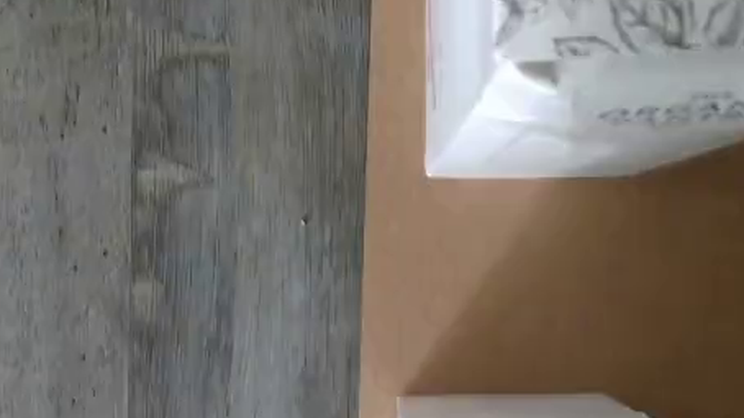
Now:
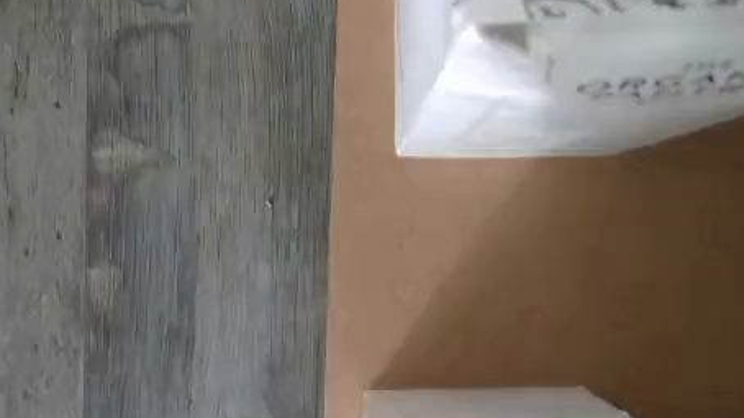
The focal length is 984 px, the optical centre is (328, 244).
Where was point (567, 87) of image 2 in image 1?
[590, 115]
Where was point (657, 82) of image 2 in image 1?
[669, 110]
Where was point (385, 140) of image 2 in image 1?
[416, 163]
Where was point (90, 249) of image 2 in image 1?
[135, 265]
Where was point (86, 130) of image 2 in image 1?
[131, 153]
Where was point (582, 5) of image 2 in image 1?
[604, 46]
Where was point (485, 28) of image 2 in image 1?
[521, 65]
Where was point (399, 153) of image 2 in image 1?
[429, 174]
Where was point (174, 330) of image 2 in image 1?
[213, 342]
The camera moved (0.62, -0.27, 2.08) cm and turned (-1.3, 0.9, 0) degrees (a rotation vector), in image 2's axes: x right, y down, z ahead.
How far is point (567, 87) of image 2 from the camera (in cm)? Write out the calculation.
Same point in image 1: (590, 115)
Lens distortion: small
Without the rotation = (590, 115) rotated by (1.3, -0.9, 0) degrees = (574, 93)
Disparity in x = 574 - 567 = 7 px, too small to triangulate
Depth ≈ 13.2 cm
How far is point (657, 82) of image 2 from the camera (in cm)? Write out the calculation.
Same point in image 1: (669, 110)
Lens distortion: small
Without the rotation = (669, 110) rotated by (1.3, -0.9, 0) degrees = (653, 88)
Disparity in y = 88 - 82 = 6 px, too small to triangulate
Depth ≈ 12.9 cm
